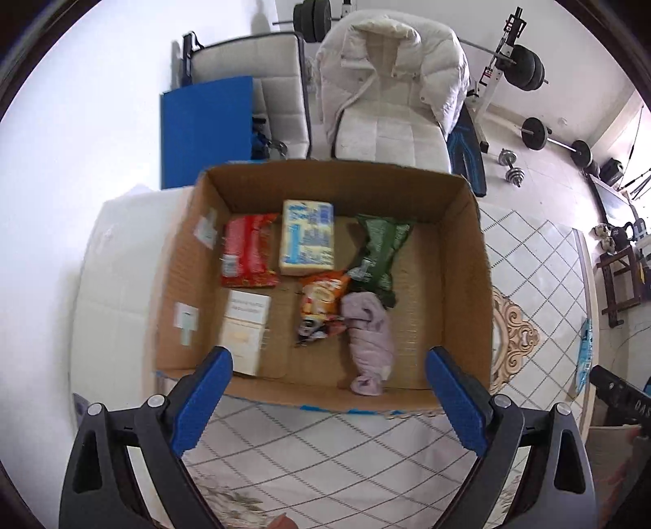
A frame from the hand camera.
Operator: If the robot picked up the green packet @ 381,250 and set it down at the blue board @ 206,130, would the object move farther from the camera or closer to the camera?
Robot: Farther
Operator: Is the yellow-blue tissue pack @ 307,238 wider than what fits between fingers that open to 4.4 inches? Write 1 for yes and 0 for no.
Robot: 0
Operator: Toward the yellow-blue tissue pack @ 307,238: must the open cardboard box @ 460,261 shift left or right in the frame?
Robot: Left
